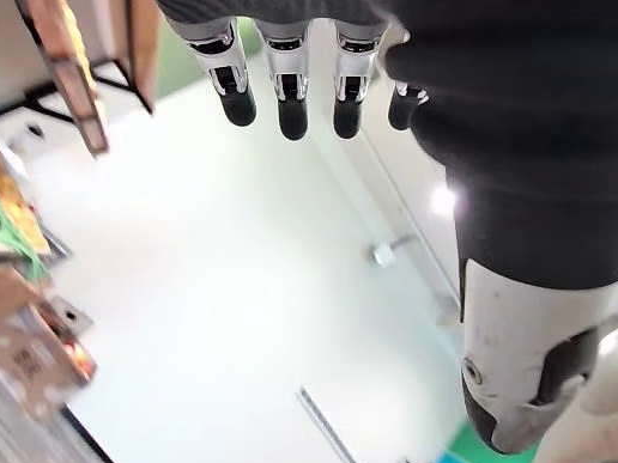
I need the depth offset of the spot at column 492, row 404 relative to the spot at column 594, row 16, please. [cm] Round it.
Relative to the camera, the spot at column 492, row 404 is deeper than the spot at column 594, row 16 by 7 centimetres.
I need the depth offset of the spot at column 540, row 388 relative to the spot at column 601, row 306, please. [cm] Round it.
Relative to the camera, the spot at column 540, row 388 is deeper than the spot at column 601, row 306 by 2 centimetres.
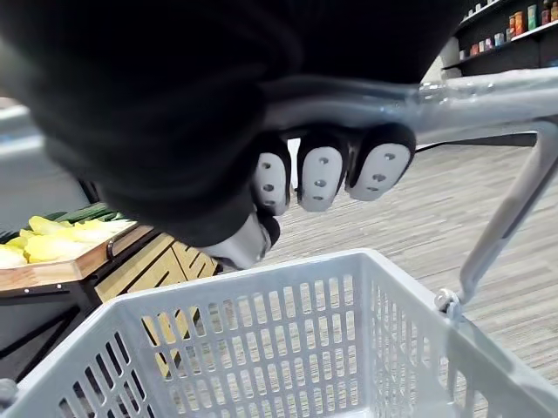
I need the depth offset of the spot at column 412, row 353 relative to the spot at column 395, row 138, please. [cm] Round it.
Relative to the camera, the spot at column 412, row 353 is deeper than the spot at column 395, row 138 by 12 centimetres.
I need the depth offset of the spot at column 452, row 395 relative to the spot at column 282, row 179, please. [cm] Round it.
Relative to the camera, the spot at column 452, row 395 is deeper than the spot at column 282, row 179 by 7 centimetres.
